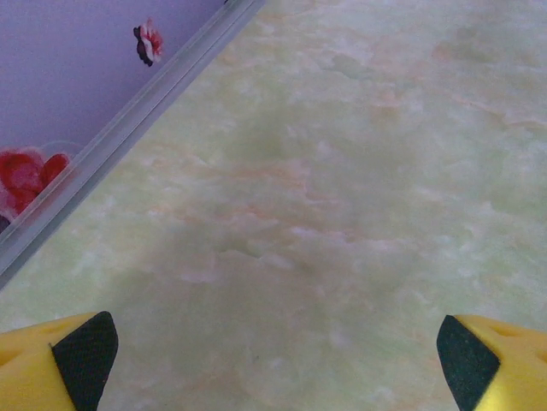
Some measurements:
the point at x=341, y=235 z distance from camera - 211 mm.
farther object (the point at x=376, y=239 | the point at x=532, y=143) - The point at x=532, y=143.
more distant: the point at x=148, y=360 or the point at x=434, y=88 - The point at x=434, y=88.
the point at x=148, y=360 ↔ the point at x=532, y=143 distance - 295 mm.
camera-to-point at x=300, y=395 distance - 166 mm.
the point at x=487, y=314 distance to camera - 183 mm.
